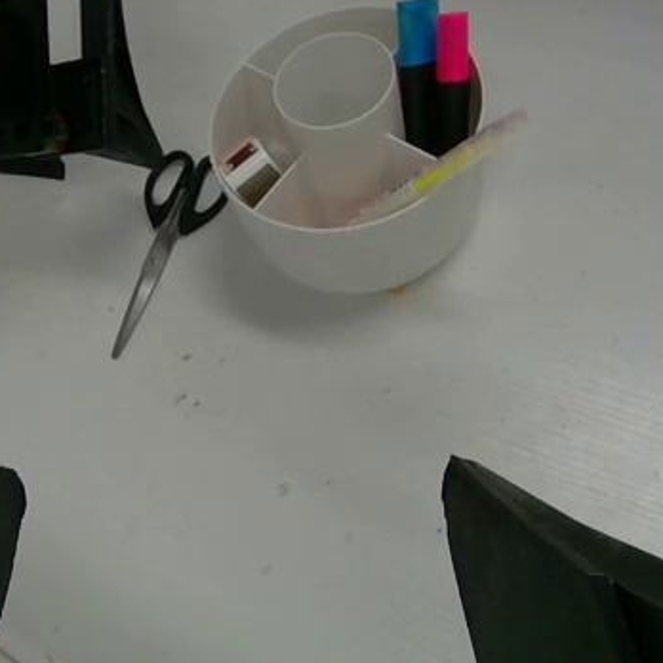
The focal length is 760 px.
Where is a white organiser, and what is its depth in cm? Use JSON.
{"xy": [315, 92], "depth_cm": 39.7}
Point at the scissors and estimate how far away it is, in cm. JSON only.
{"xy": [174, 185], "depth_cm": 53.0}
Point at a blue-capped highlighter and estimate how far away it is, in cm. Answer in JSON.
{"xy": [416, 14], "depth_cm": 39.1}
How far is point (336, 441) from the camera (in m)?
0.433
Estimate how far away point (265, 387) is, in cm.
45.7
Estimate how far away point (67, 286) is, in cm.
52.5
